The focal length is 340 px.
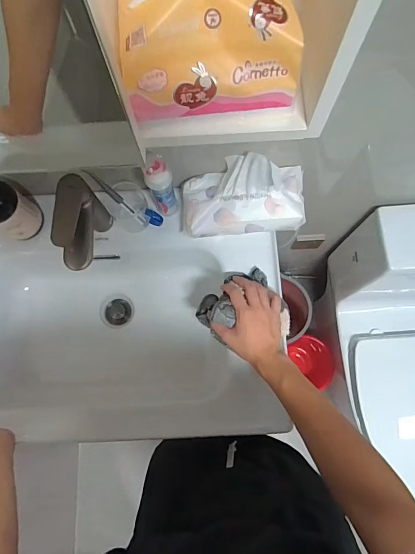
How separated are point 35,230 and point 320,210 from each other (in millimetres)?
908

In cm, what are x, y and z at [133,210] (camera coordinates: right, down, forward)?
(-14.0, -12.6, 65.2)

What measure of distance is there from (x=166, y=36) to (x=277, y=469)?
2.085 feet

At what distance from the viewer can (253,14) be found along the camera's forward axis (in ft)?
0.832

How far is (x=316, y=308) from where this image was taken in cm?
157.0

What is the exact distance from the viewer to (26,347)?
2.354 feet

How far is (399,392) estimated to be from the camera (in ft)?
6.293

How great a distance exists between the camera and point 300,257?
141.7cm

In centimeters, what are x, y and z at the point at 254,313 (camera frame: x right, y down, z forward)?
(7.7, 5.9, 56.6)

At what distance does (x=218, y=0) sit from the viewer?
0.254 meters

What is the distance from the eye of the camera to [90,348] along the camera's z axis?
766mm

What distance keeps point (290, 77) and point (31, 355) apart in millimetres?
698

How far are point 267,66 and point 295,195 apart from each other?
34.7 centimetres

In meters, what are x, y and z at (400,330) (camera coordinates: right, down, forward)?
(0.611, 0.169, 1.093)

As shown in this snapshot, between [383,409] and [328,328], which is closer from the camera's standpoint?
[328,328]

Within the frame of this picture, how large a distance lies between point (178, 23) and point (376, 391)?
2157mm

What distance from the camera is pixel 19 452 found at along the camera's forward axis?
2.212ft

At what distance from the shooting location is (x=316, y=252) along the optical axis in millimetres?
1351

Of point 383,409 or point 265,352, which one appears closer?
point 265,352

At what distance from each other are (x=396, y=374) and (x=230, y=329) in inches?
69.43

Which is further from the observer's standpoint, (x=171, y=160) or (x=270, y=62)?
(x=171, y=160)

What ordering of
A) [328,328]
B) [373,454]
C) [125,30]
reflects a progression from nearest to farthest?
[125,30] → [373,454] → [328,328]

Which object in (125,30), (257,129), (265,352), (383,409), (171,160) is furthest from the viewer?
(383,409)
